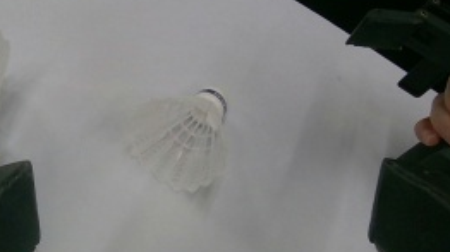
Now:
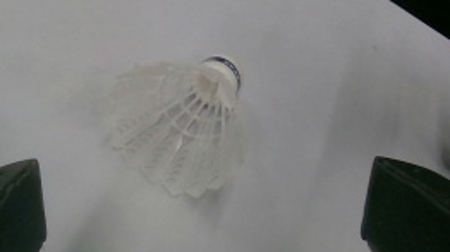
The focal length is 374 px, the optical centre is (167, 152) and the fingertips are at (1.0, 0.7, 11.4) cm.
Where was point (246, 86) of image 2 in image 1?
[231, 109]
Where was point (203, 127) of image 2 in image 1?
[198, 141]
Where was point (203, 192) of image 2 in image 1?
[197, 188]
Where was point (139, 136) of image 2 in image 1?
[151, 147]
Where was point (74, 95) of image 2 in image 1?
[103, 117]
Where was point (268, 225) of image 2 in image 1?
[247, 215]
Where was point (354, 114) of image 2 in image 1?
[319, 131]
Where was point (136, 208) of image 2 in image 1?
[148, 200]
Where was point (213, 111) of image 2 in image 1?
[206, 129]
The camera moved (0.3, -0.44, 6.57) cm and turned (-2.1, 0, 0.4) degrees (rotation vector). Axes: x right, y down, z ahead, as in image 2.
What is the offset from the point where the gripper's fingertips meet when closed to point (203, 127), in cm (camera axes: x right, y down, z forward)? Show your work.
In image 1: (198, 141)
Lens distortion: small
Corrected for the turn = (198, 141) rotated by (2.1, 0, -0.4) degrees = (198, 127)
Shift in x = 198 - 203 = -5 px, too small to triangulate
Estimated depth ≈ 20.0 cm
Right of the camera = (x - centre x) · depth / focal length = (203 - 167) · 20.0 / 374 = 1.9 cm
Down from the camera = (y - centre y) · depth / focal length = (127 - 152) · 20.0 / 374 = -1.3 cm
From the fingertips = (right, down, depth) - fingertips = (1.9, -1.3, 20.0) - (1.0, 0.7, 11.4) = (0.9, -2.0, 8.6) cm
Between the fingers? no
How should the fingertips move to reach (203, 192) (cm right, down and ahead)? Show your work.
In image 1: (197, 188)
Lens distortion: small
Corrected for the turn = (197, 188) rotated by (2.1, 0, -0.4) degrees = (197, 174)
Shift in y = 174 - 192 = -18 px
Pixels from centre = 174 - 152 = 22 px
Depth = (focal length · move down - pixels from centre · move ahead) / shift = (374 · (-0.44) - 22 · 6.57) / (-18) = (-164.56 - 144.54) / (-18) = -309.1 / (-18) = 17.2 cm
Right of the camera = (x - centre x) · depth / focal length = (203 - 167) · 17.2 / 374 = 1.7 cm
Down from the camera = (y - centre y) · depth / focal length = (192 - 152) · 17.2 / 374 = 1.8 cm
From the fingertips = (right, down, depth) - fingertips = (1.7, 1.8, 17.2) - (1.0, 0.7, 11.4) = (0.7, 1.1, 5.8) cm
Between the fingers? no
